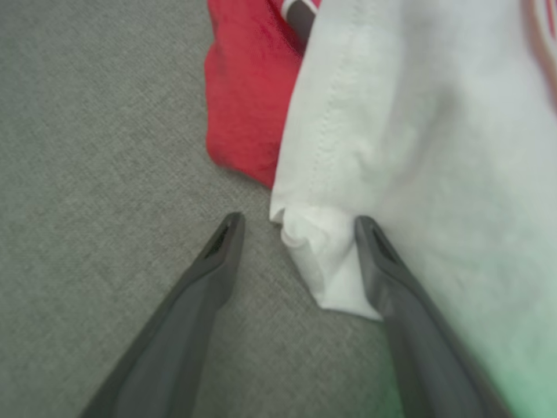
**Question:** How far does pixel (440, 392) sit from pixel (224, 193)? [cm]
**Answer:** Approximately 8 centimetres.

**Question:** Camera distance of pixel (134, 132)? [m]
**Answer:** Around 0.11 metres.

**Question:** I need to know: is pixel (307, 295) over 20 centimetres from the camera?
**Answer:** No

